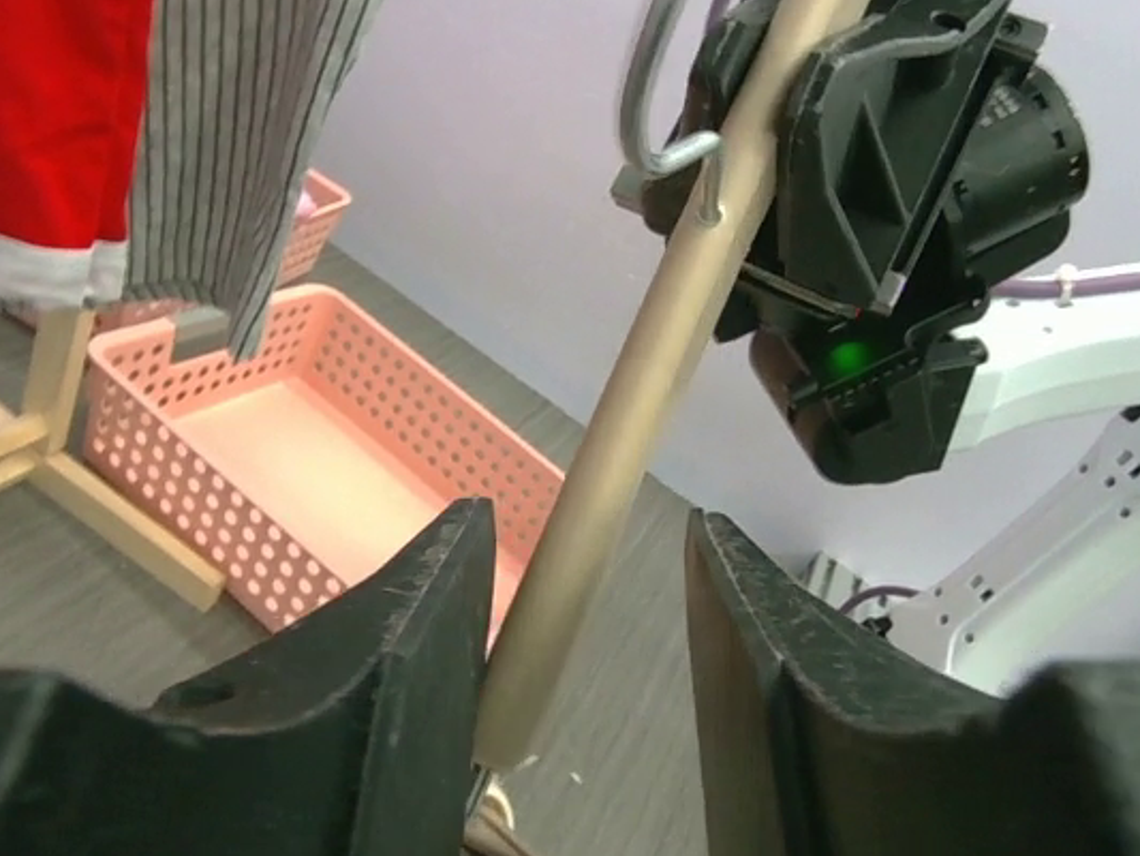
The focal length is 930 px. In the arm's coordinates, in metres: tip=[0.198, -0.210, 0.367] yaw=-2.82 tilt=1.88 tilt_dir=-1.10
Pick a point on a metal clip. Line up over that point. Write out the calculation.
Metal clip: pixel (696, 148)
Where the gripper would land: (582, 527)
Offset right in the picture ≈ -0.003 m
Offset up in the picture ≈ 0.048 m
Picture right, in the arm's axes = (cos(yaw), sin(yaw)) = (cos(-2.82), sin(-2.82)) = (-0.949, -0.316)
Picture up, in the arm's axes = (-sin(yaw), cos(yaw)) = (0.316, -0.949)
Move = offset right × picture right + offset up × picture up = -0.003 × (-0.949, -0.316) + 0.048 × (0.316, -0.949) = (0.018, -0.045) m
Target = tip + move = (0.198, -0.210) + (0.018, -0.045) = (0.216, -0.255) m
Distance to move = √(0.018² + (-0.045)²) = 0.048 m
Lined up to begin with (within 0.02 m)? 0.048 ≥ 0.02, so no
